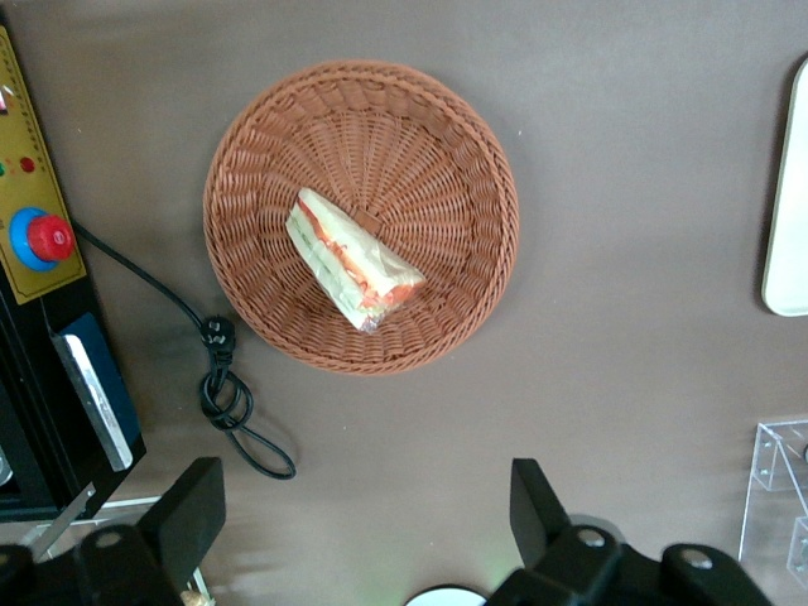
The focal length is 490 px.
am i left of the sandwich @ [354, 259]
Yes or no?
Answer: No
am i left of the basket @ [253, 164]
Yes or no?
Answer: No
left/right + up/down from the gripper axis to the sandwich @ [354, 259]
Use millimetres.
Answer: Left: 33 mm, then up: 51 mm
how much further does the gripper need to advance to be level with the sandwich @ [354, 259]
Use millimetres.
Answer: 275 mm
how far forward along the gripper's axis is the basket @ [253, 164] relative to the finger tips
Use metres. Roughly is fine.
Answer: 0.33 m
